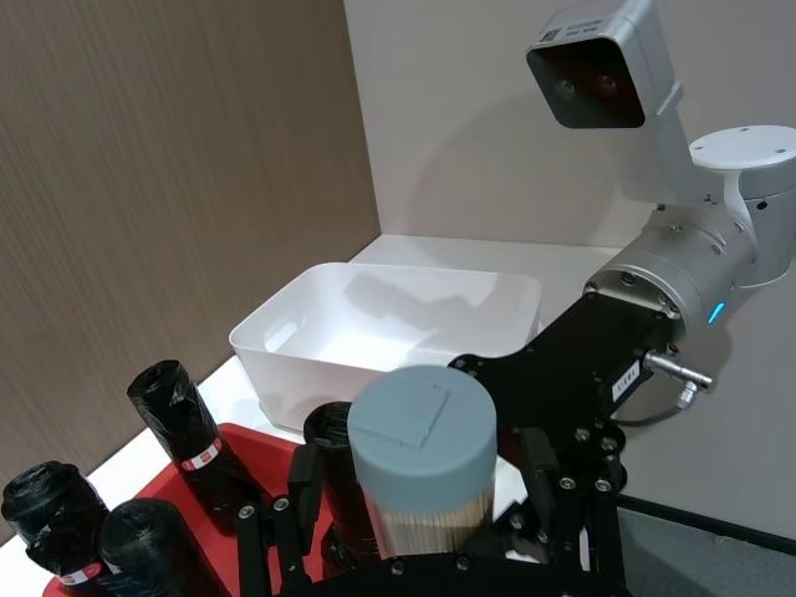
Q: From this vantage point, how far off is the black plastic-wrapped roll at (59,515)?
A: approx. 29.0 cm
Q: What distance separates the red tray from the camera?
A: approx. 43.0 cm
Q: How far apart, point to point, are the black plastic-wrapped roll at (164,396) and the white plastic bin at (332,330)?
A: approx. 31.8 cm
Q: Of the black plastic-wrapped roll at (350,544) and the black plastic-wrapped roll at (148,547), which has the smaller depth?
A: the black plastic-wrapped roll at (148,547)
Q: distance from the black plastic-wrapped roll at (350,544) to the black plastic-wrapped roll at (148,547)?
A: approx. 14.0 cm
